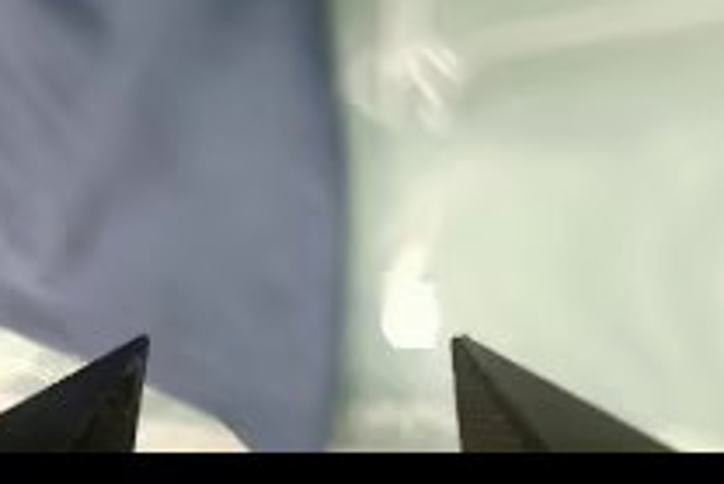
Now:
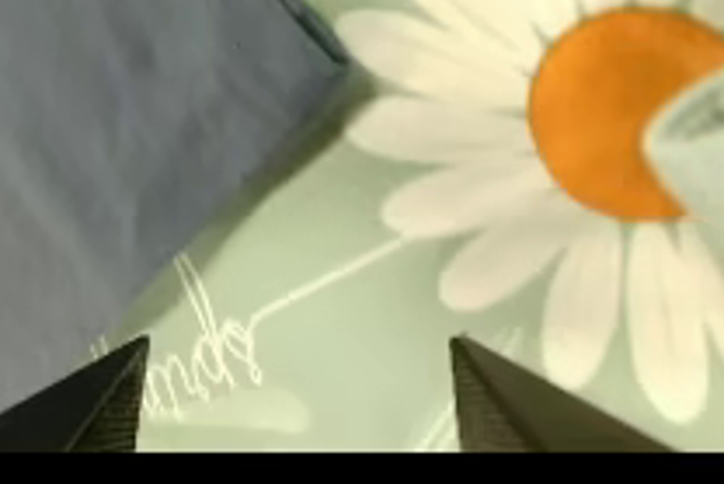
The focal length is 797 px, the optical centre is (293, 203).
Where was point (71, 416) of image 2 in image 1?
on the gripper
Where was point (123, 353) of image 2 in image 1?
on the gripper
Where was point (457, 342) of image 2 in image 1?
on the gripper
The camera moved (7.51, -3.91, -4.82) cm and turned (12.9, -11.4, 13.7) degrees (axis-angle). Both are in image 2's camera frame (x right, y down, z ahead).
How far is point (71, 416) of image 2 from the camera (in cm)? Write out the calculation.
In image 1: it moves with the camera, so can't triangulate
Depth by eye ≈ 14.6 cm
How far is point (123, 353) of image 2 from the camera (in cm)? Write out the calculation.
In image 1: it moves with the camera, so can't triangulate
Depth by eye ≈ 18.2 cm
